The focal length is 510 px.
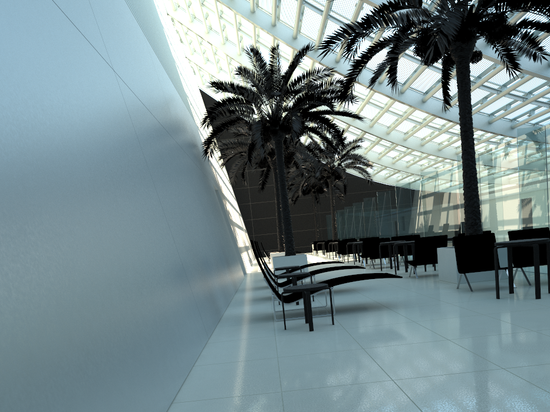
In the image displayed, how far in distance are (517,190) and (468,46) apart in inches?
115

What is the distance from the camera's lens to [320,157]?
28314mm

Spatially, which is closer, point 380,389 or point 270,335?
point 380,389

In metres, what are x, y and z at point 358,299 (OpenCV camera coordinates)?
(1.38, 1.55, 8.40)

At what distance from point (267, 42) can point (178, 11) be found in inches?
233

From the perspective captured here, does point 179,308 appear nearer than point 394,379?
No

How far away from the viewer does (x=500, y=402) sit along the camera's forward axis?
2.92m

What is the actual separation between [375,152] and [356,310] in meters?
27.9

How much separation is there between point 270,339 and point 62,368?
3685 mm

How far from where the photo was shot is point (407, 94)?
21.9m

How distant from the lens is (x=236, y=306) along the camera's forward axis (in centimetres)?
920

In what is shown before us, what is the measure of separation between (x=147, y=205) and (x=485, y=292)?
5283 mm

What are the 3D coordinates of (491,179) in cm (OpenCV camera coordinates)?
(480, -56, 1169)

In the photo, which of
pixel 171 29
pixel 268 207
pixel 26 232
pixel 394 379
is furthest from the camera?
pixel 268 207

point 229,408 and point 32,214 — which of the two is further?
point 229,408

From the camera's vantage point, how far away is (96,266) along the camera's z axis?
3088 mm

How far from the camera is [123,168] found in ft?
15.9

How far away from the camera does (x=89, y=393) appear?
2302mm

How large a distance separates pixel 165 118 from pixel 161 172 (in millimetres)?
3143

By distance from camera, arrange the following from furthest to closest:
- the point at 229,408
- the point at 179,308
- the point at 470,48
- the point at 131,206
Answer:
the point at 470,48
the point at 179,308
the point at 131,206
the point at 229,408

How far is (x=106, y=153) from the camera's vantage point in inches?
175

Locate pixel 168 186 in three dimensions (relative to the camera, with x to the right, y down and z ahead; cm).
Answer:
(-147, -26, 729)

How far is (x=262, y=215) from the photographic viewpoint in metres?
40.2
